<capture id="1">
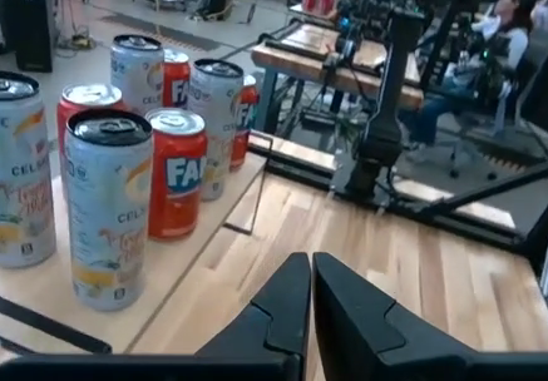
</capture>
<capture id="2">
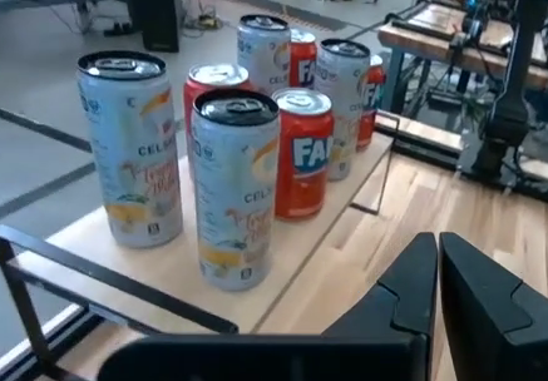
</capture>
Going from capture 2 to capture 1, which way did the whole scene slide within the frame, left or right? left
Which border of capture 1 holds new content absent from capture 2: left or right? right
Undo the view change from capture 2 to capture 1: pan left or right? left
